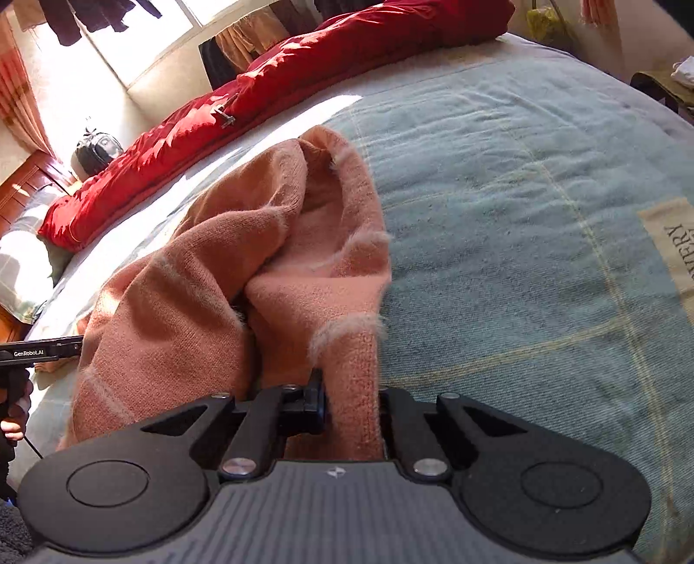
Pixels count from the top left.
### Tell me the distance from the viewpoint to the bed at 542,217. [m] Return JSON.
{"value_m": 0.196}

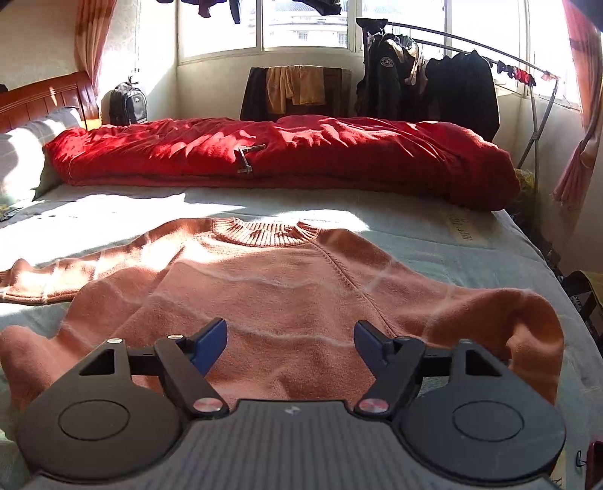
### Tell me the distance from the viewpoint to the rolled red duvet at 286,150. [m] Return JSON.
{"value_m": 0.680}

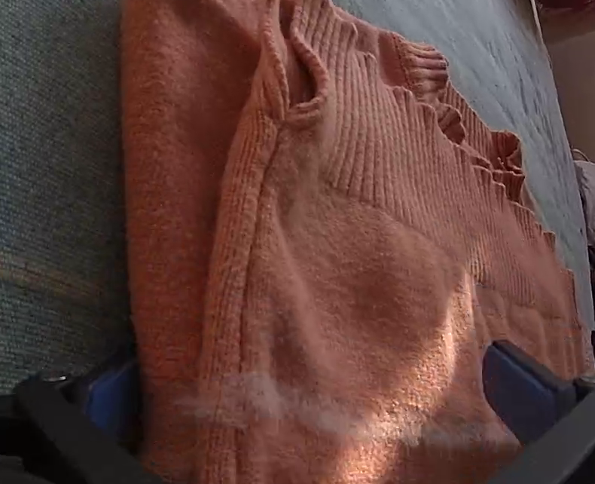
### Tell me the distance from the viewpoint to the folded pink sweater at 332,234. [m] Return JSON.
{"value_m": 0.178}

